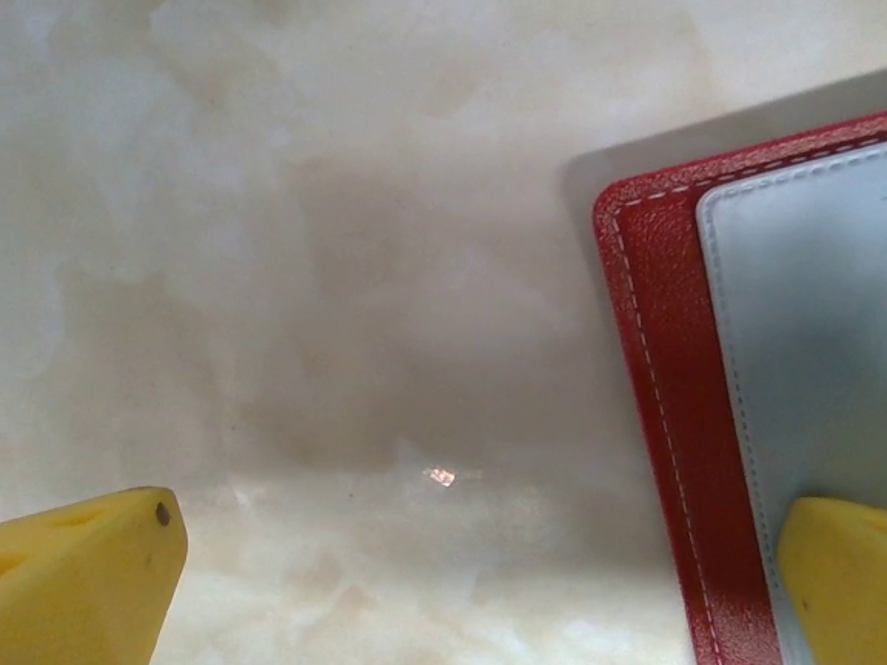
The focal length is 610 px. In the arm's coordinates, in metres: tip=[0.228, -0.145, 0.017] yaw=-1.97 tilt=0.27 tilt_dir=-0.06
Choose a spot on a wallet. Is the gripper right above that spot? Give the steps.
Wallet: pixel (793, 277)
Going straight down, the gripper lands at: (488, 494)
Error right in the image ≈ 0.043 m
Error up in the image ≈ 0.039 m
Image right, in the arm's axes = (cos(yaw), sin(yaw)) = (cos(-1.97), sin(-1.97)) = (-0.389, -0.921)
Image up, in the arm's axes = (-sin(yaw), cos(yaw)) = (0.921, -0.389)
Move = error right × image right + error up × image up = 0.043 × (-0.389, -0.921) + 0.039 × (0.921, -0.389) = (0.019, -0.055) m
New position = tip + move = (0.228, -0.145) + (0.019, -0.055) = (0.247, -0.200) m
Distance to move = √(0.019² + (-0.055)²) = 0.058 m
Lined up (within 0.02 m)? 0.058 ≥ 0.02, so no
